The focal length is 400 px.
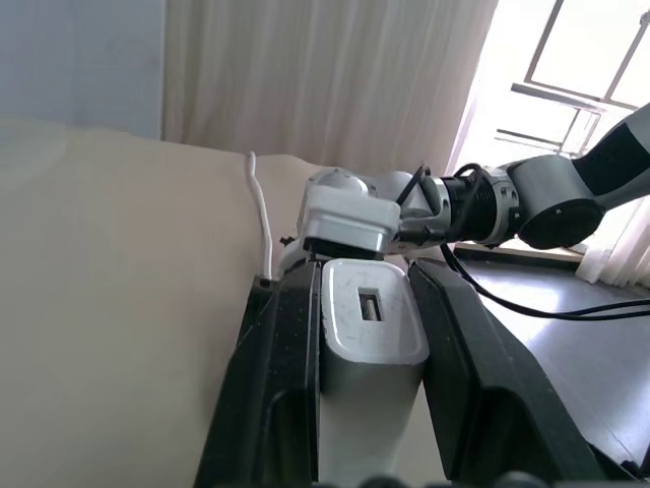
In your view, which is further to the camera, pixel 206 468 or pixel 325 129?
pixel 325 129

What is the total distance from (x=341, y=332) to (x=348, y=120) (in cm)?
137.9

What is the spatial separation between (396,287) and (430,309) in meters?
0.015

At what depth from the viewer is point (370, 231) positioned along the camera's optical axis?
0.193 m

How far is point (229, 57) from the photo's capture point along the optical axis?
1.228 meters

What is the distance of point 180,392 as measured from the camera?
0.795 feet

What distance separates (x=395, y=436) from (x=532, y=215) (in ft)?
0.892

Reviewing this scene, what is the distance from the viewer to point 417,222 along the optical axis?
30.6 cm

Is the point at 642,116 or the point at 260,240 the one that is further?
the point at 260,240

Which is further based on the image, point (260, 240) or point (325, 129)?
point (325, 129)

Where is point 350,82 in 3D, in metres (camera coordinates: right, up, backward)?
(0.087, 0.542, -1.326)

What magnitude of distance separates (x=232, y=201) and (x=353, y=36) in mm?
971

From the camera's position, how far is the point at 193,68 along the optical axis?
1.244 meters

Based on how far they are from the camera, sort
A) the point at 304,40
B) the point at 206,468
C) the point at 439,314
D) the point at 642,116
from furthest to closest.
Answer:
1. the point at 304,40
2. the point at 642,116
3. the point at 439,314
4. the point at 206,468

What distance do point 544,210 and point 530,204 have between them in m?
0.013

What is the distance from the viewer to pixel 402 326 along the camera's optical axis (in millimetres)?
84

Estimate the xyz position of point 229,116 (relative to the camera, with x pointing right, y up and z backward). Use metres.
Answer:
(-0.314, 0.423, -1.305)

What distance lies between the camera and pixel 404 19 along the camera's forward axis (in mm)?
1269

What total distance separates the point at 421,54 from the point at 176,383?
53.59 inches

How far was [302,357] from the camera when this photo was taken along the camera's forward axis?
0.212 ft

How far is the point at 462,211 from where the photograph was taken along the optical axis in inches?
12.44

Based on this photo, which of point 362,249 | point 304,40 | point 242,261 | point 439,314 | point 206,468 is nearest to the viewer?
point 206,468

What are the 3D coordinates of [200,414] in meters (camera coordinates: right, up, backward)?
(-0.073, -0.099, -0.233)
